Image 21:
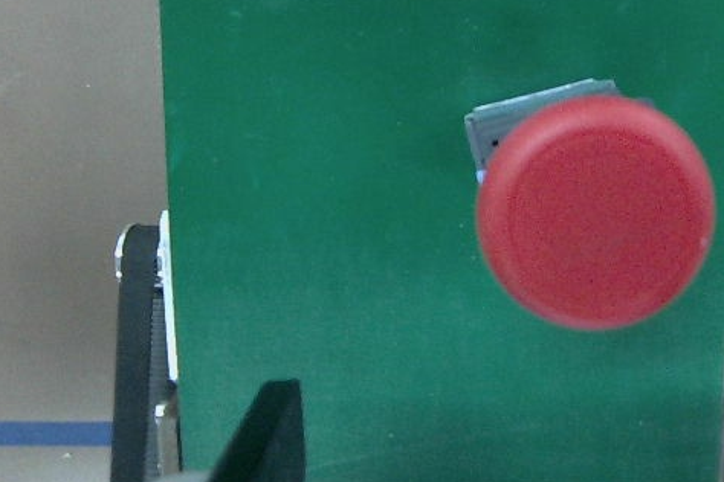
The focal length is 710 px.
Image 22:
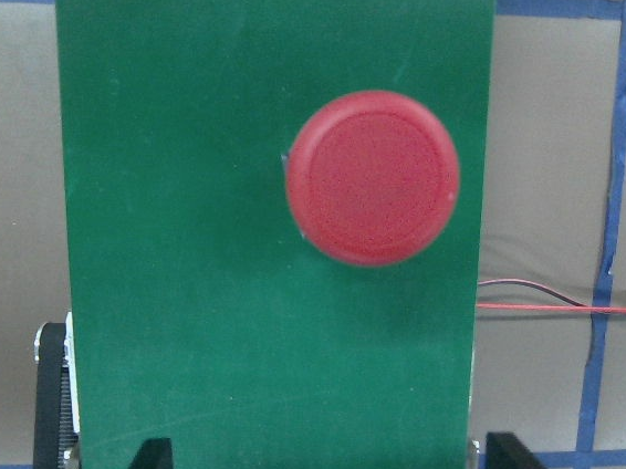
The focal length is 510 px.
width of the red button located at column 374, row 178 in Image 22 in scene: 0.056 m
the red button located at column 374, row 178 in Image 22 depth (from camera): 0.158 m
